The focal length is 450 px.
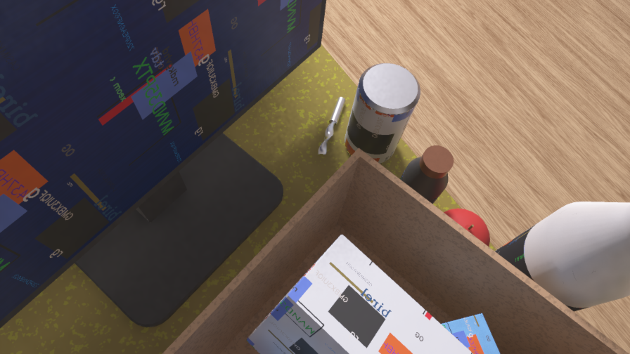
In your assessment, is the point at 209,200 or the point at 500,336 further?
the point at 209,200

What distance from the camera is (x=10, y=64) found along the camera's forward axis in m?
0.241

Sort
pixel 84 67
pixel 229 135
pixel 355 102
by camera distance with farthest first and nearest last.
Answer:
pixel 229 135, pixel 355 102, pixel 84 67

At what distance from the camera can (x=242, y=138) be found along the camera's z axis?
573 mm

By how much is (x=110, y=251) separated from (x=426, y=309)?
0.349m

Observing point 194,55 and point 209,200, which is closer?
point 194,55

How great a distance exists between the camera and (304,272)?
19.76 inches

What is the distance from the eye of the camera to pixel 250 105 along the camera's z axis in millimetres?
498

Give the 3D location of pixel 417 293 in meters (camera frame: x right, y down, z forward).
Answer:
(0.113, 0.129, 0.501)

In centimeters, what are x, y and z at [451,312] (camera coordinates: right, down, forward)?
(14.6, 14.5, 48.2)

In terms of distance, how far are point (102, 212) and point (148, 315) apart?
0.130m

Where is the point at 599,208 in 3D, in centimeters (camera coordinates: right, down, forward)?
(20.0, 2.3, 31.9)

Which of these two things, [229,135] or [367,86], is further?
[229,135]

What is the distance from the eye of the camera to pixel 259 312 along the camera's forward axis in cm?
48.0

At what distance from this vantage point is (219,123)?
46.5 centimetres

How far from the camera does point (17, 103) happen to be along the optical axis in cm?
26.0

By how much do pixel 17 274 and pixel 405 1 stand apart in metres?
1.735

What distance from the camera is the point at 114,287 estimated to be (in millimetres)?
474

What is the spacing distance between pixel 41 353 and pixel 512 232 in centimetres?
129.5

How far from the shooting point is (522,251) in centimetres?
37.8

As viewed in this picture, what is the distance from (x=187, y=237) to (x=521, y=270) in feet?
1.109

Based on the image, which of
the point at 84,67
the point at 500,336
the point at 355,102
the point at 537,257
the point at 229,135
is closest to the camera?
the point at 84,67

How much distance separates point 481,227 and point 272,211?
23.3 cm
